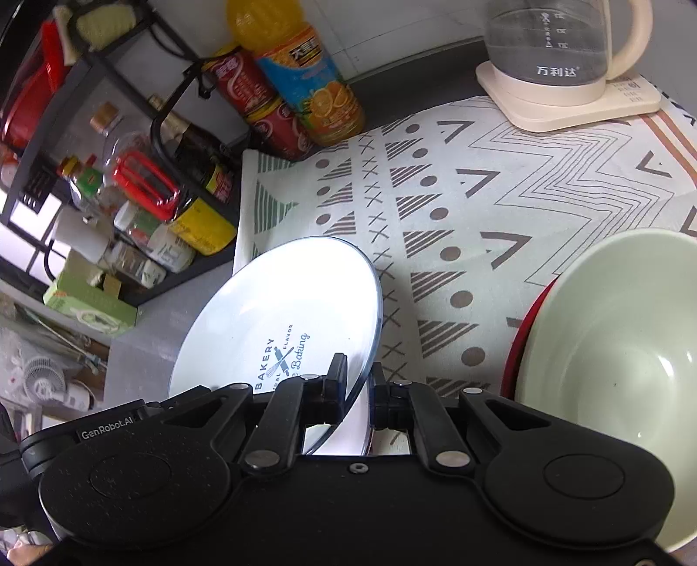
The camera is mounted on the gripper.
The camera's distance to the patterned cloth mat at column 479, row 196 is greater than its distance to the red-rimmed bowl at column 516, row 348 by 13cm.
The camera's distance to point column 587, row 197 is greater than its distance to the pale green bowl at column 619, row 348 by 8cm.
The camera's distance to point column 237, row 110 is greater than its distance to point column 603, row 288 by 23cm.
The camera's distance to point column 408, row 52 is greater than its distance to point column 429, row 242 by 8cm.
Point column 551, row 164 appears at a camera distance of 25cm.
From where the picture was taken, point column 494, row 63 is about 27cm away.
